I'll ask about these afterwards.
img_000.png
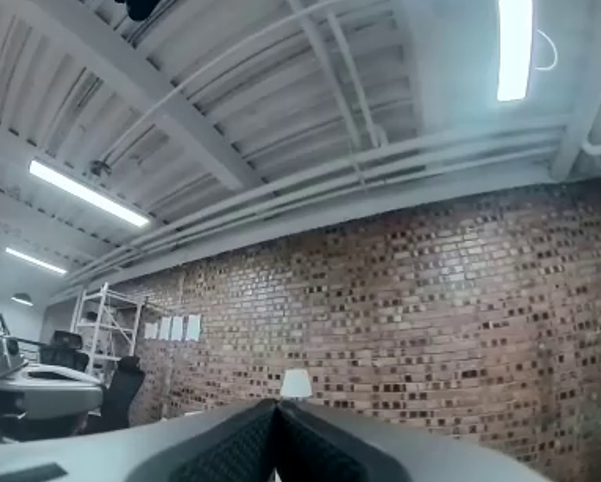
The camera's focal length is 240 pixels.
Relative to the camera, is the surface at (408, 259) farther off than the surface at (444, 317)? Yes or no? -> Yes.
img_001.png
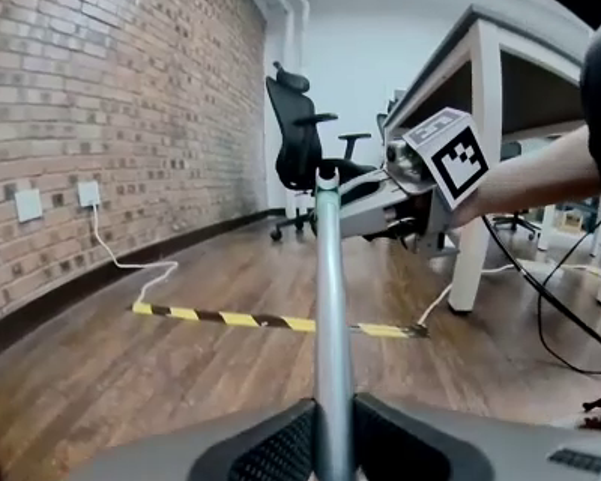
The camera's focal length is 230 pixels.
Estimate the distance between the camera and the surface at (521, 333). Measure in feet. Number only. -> 1.2
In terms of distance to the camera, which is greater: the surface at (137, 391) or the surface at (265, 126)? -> surface at (265, 126)
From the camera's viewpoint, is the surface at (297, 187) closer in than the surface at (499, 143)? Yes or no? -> No.
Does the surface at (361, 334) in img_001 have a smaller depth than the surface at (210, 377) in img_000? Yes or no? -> Yes.
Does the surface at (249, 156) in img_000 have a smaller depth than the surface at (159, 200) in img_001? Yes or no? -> No.
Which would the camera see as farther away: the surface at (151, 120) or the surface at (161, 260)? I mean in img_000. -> surface at (161, 260)
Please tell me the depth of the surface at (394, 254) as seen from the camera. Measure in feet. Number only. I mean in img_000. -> 5.8
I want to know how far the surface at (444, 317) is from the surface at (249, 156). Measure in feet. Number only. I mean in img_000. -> 6.7
